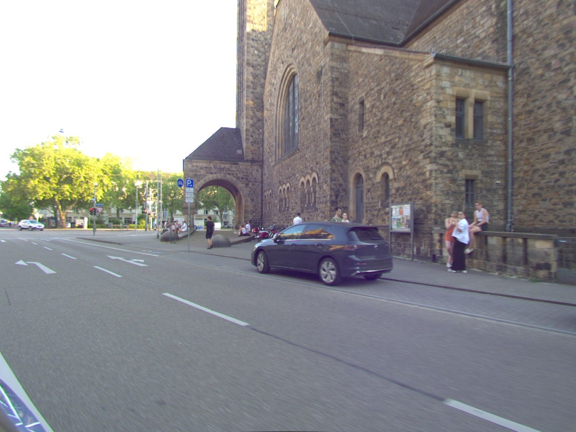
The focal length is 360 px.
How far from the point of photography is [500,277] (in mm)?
8914

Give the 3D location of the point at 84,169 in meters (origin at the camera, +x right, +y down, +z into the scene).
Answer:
(-41.80, -9.32, 73.89)

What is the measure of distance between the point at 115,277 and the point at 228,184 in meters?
26.5

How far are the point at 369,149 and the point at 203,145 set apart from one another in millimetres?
21191

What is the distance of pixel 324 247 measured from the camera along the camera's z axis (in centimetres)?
827

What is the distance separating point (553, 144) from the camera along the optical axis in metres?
11.4

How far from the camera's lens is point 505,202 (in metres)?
12.9

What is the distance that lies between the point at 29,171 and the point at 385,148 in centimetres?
7745

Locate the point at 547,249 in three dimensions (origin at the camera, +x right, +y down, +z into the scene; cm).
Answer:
(591, 74, 818)

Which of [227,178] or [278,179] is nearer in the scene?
[278,179]

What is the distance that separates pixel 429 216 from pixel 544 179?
3.74m

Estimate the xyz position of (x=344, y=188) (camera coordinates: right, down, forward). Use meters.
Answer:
(2.91, -1.37, 18.43)

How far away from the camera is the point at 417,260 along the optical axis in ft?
41.3

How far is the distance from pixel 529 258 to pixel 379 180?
7.52 metres

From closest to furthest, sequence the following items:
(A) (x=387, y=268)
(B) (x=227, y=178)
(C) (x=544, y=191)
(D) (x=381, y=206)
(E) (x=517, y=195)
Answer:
(A) (x=387, y=268), (C) (x=544, y=191), (E) (x=517, y=195), (D) (x=381, y=206), (B) (x=227, y=178)

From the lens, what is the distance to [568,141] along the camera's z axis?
11.0m

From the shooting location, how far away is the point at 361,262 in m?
7.79

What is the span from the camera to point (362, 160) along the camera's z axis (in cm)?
1691

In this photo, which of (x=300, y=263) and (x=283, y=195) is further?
(x=283, y=195)

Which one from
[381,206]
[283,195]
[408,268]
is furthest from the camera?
[283,195]

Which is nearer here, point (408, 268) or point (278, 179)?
point (408, 268)

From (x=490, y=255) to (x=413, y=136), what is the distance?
17.2ft

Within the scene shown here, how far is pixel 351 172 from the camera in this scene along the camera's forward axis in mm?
18134
